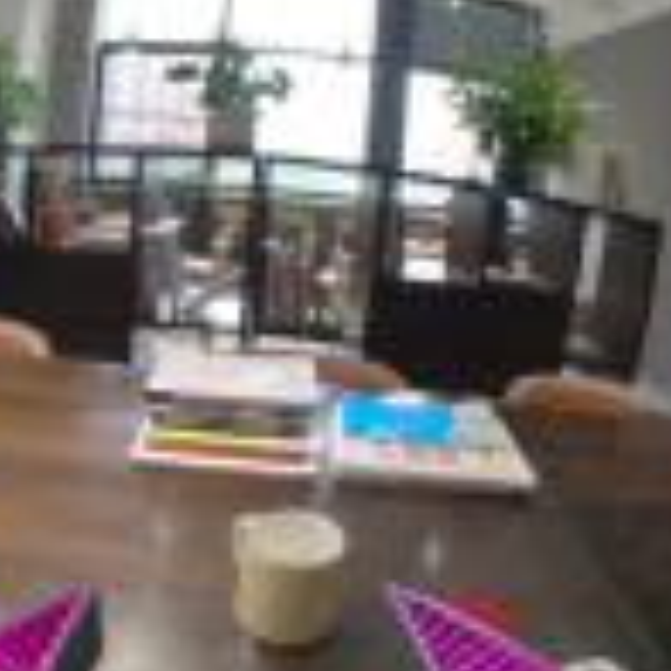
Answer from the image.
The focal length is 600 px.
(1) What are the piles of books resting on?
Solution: The piles of books are resting on the dark wooden table.
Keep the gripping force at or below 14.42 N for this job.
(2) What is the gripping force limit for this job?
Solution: 14.42 N
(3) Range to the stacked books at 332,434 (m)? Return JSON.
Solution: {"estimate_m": 0.84}
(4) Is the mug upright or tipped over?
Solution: The mug is standing upright.
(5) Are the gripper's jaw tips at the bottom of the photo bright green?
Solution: No, they're magenta with dark stripes.
